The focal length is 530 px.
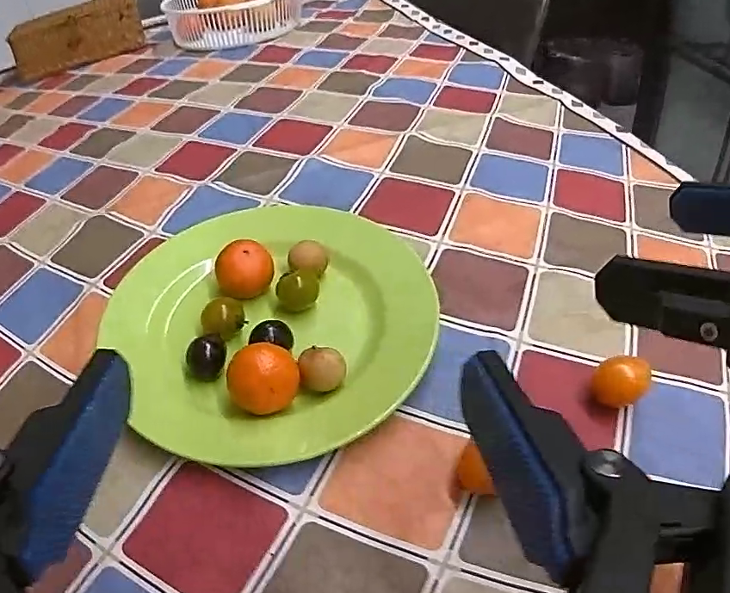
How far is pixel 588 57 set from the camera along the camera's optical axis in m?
1.957

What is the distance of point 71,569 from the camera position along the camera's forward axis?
222 mm

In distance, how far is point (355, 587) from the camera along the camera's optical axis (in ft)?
0.743

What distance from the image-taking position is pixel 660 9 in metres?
1.173

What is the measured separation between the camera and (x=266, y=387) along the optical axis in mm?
273

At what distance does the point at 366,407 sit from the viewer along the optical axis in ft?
0.920

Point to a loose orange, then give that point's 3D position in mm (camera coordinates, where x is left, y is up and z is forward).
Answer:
[621,380], at (-145, -51, 274)

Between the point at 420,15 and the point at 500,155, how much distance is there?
474 millimetres

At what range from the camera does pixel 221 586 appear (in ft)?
0.738

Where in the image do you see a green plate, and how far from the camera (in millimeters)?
(380, 323), 334 millimeters

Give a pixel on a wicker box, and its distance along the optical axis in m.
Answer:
(78, 34), 0.750 m

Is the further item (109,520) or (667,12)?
(667,12)

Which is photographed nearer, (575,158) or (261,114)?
(575,158)

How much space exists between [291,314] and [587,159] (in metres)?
0.333

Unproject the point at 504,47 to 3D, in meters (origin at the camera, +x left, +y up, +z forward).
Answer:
(-0.210, 0.345, 0.680)

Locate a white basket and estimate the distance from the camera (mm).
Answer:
(233, 13), 710 mm

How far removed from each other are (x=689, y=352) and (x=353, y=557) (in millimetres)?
248

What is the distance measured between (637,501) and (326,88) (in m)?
0.622

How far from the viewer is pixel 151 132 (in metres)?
0.562

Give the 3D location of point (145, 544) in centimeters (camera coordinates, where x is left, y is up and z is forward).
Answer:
(10.8, -13.3, 23.8)

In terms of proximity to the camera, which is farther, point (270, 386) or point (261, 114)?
point (261, 114)
